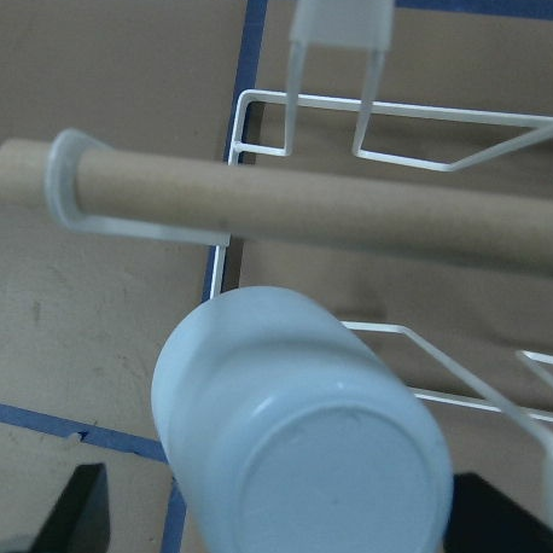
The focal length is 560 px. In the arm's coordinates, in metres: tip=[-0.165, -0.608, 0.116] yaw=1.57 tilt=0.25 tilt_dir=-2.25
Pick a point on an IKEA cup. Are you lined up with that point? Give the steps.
IKEA cup: pixel (296, 453)
Where the gripper would land: (275, 477)
Gap right in the image ~ 0.010 m
Gap up in the image ~ 0.019 m
Image right, in the arm's axes = (cos(yaw), sin(yaw)) = (cos(1.57), sin(1.57)) = (0.001, 1.000)
Image up, in the arm's axes = (-sin(yaw), cos(yaw)) = (-1.000, 0.001)
Move = gap right * image right + gap up * image up = 0.010 * (0.001, 1.000) + 0.019 * (-1.000, 0.001) = (-0.019, 0.010) m
Target = tip + move = (-0.165, -0.608) + (-0.019, 0.010) = (-0.184, -0.598) m
Distance to move = sqrt((-0.019)**2 + 0.010**2) = 0.021 m
Lined up (within 0.02 m)? 0.021 >= 0.02, so no
